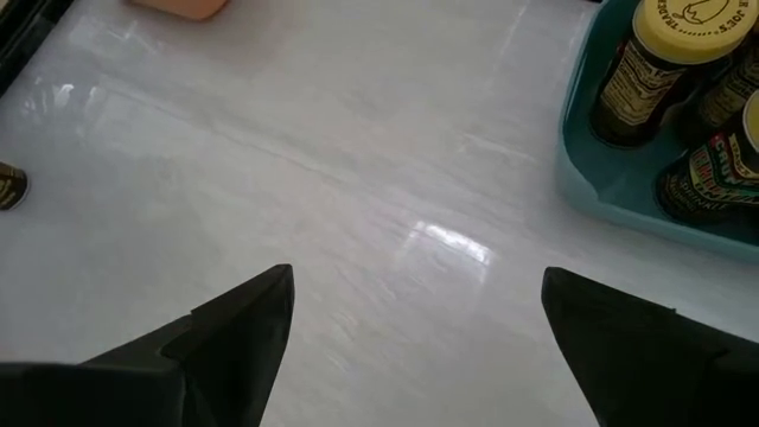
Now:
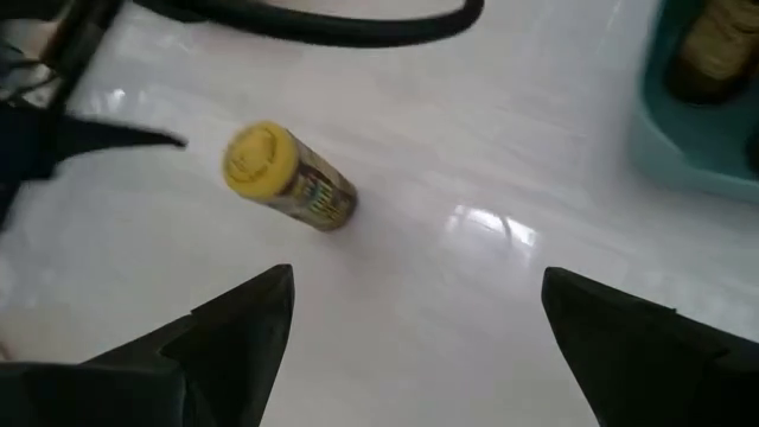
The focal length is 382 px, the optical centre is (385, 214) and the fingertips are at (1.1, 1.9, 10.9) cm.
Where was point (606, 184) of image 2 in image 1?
[540, 210]
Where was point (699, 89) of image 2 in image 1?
[617, 131]
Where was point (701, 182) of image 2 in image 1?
[613, 216]
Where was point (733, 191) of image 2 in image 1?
[638, 225]
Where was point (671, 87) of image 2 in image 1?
[594, 127]
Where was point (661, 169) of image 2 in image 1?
[580, 201]
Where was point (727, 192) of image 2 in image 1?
[634, 225]
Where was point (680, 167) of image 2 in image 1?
[594, 202]
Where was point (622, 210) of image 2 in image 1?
[551, 236]
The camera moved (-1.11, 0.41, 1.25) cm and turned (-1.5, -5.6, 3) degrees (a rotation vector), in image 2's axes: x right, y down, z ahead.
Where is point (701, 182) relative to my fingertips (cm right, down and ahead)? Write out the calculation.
Same point in image 1: (613, 216)
Lens distortion: small, but the parallax is too slight for a reliable depth
Estimated depth ≈ 21.1 cm
Right of the camera ≈ 17.7 cm
Down from the camera ≈ -1.8 cm
Offset = (right, down, depth) − fingertips = (17.7, -1.8, 21.1) − (1.1, 1.9, 10.9) = (16.6, -3.7, 10.2) cm
Between the fingers? no
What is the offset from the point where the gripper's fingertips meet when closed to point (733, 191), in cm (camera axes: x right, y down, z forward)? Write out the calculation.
Same point in image 1: (638, 225)
Lens distortion: small
Without the rotation = (638, 225) rotated by (1.5, 5.6, -3) degrees = (696, 200)
Disparity in x = 696 − 733 = -37 px
Pixels from centre = 696 − 385 = 311 px
Depth = (focal length × move right − pixels from centre × move ahead) / disparity = (382 × (-1.11) − 311 × 1.25) / (-37) = (-424.02 − 388.75) / (-37) = -812.77 / (-37) = 22.0 cm
Right of the camera ≈ 20.3 cm
Down from the camera ≈ -1.3 cm
Offset = (right, down, depth) − fingertips = (20.3, -1.3, 22.0) − (1.1, 1.9, 10.9) = (19.2, -3.2, 11.1) cm
Between the fingers? no
